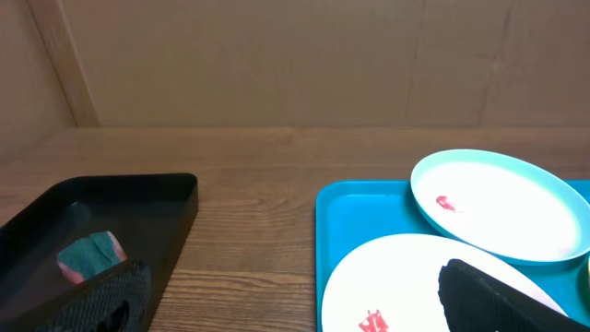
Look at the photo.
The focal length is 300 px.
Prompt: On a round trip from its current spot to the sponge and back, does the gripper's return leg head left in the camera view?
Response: No

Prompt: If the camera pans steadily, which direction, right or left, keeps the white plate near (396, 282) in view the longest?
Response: Right

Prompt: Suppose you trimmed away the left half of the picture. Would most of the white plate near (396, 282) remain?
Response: Yes

